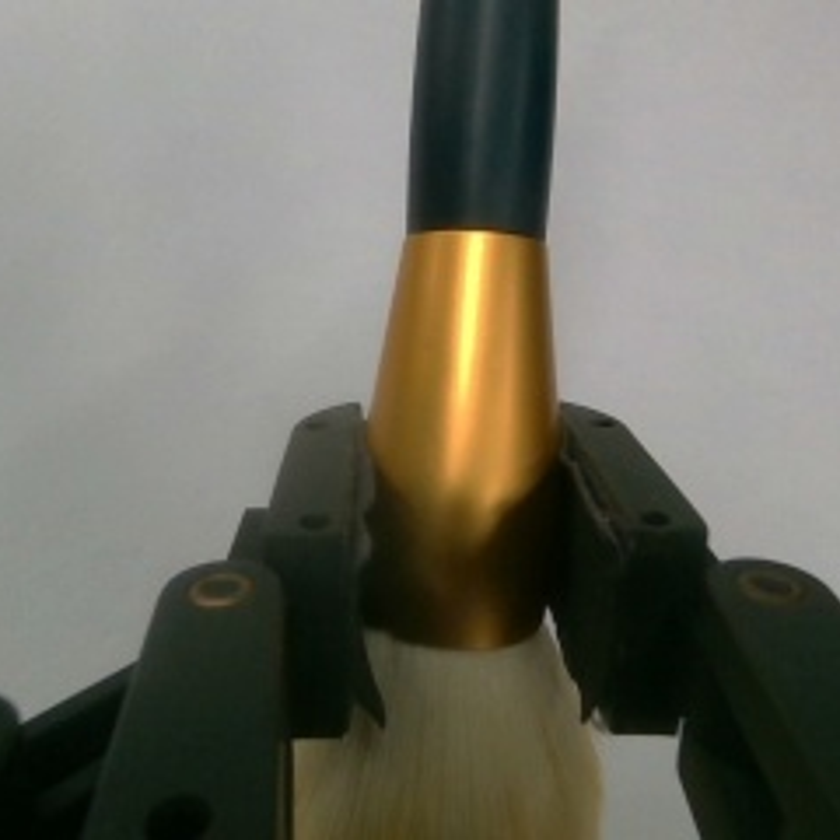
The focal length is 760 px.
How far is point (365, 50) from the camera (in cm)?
21.3
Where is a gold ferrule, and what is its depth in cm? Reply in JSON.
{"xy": [460, 425], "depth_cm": 7.3}
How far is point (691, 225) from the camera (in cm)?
20.9
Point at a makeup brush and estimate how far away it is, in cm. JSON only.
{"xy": [477, 764], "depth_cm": 7.4}
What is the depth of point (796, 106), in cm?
23.1
